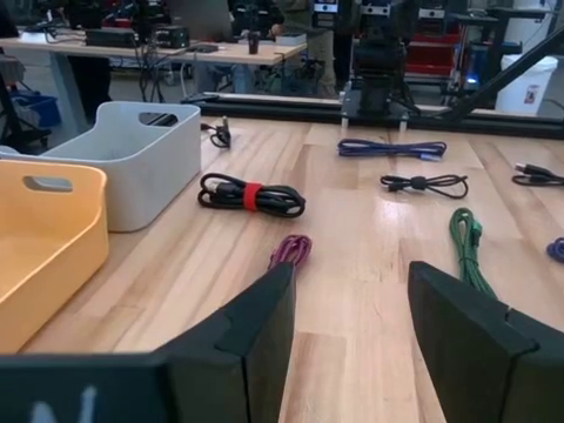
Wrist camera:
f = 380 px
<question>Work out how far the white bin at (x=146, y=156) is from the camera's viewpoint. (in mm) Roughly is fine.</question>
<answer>About 368 mm</answer>
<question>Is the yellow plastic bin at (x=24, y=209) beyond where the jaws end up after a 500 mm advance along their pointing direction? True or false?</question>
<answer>False</answer>
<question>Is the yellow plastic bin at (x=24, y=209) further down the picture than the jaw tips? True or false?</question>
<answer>False</answer>
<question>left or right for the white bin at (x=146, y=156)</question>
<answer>Left</answer>
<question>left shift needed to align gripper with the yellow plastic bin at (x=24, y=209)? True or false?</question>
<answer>True</answer>
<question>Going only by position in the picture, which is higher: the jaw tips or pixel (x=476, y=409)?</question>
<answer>The jaw tips</answer>
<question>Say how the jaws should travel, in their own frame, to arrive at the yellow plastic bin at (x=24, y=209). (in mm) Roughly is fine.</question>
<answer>289 mm left, 61 mm down, 235 mm forward</answer>
